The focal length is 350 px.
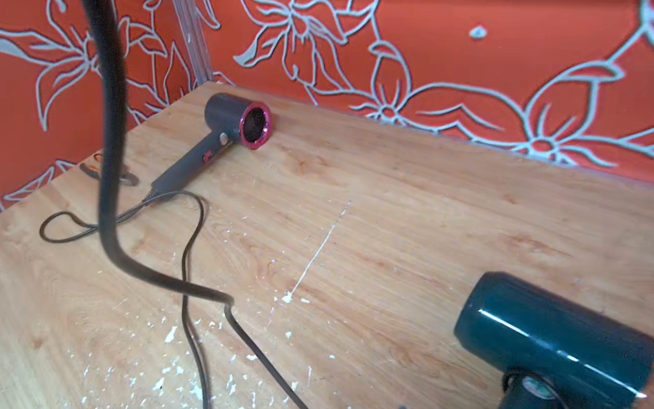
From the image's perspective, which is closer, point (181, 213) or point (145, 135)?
point (181, 213)

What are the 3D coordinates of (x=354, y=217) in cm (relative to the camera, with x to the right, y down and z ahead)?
(3.3, 1.8, 48.5)

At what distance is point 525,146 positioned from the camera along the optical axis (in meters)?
0.583

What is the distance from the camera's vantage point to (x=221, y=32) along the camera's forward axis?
2.640 ft

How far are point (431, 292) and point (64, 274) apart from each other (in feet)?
1.596

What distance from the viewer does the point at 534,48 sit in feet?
1.694

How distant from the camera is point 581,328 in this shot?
0.942 feet

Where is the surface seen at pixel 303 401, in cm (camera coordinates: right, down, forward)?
(-2.3, 17.1, 31.2)

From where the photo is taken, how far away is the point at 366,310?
381 millimetres

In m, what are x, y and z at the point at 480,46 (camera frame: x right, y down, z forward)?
(0.203, -0.200, 0.547)

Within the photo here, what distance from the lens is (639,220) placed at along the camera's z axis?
45.6cm

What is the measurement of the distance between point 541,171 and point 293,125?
38.7cm

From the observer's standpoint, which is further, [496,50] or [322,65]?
[322,65]

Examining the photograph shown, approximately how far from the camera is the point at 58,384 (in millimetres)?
321

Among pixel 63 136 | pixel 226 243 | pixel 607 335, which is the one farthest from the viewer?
pixel 63 136

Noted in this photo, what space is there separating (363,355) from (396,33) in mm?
466

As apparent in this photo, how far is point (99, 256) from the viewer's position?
0.454 m

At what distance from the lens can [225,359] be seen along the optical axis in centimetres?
34.2

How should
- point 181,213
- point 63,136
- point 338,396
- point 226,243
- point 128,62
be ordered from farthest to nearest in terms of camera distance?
point 128,62 > point 63,136 > point 181,213 > point 226,243 > point 338,396

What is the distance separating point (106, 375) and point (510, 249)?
468mm

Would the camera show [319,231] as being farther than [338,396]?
Yes

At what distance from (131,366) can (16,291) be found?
24.7 cm

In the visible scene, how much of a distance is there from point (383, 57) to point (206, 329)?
497mm
